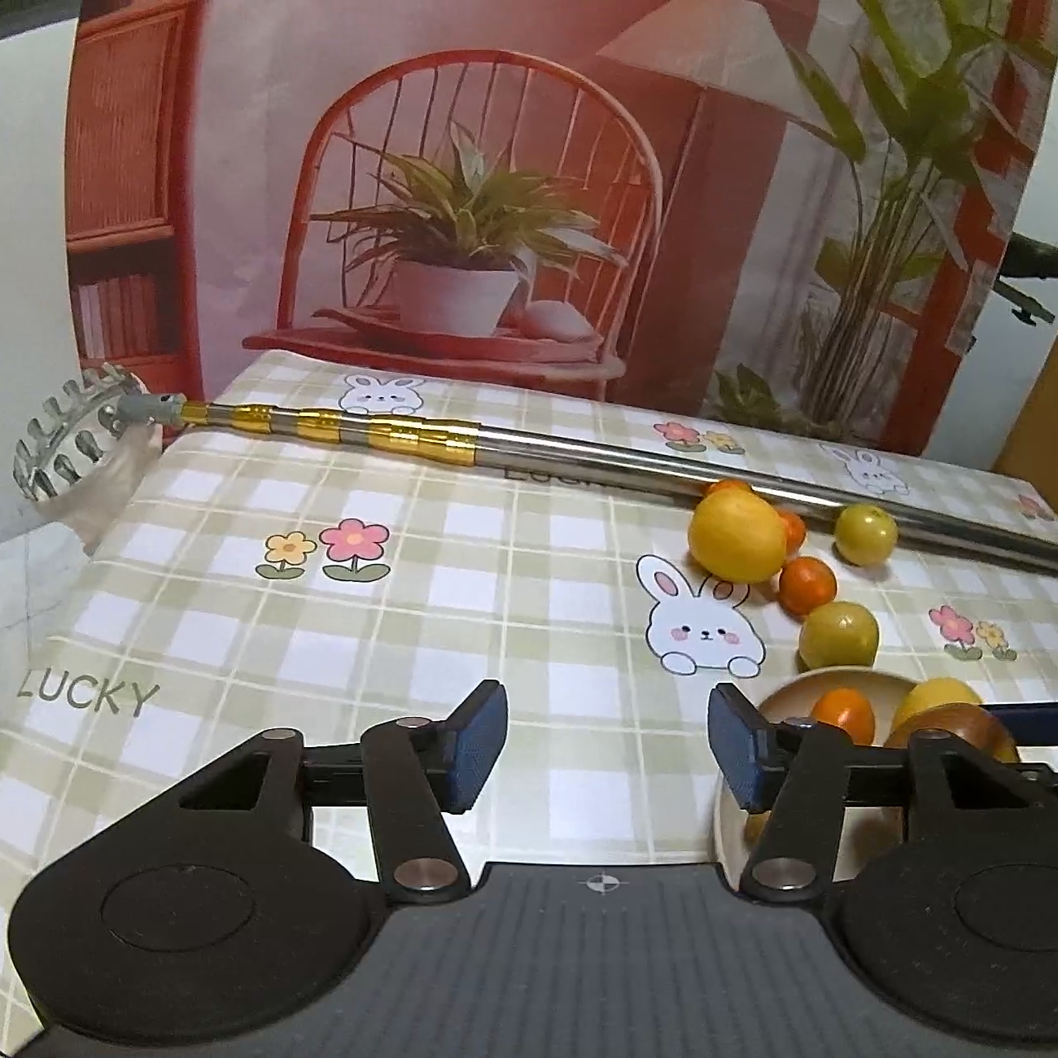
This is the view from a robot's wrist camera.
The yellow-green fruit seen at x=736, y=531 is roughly 6.3 cm across.
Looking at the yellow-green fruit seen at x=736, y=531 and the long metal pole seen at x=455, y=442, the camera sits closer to the yellow-green fruit.
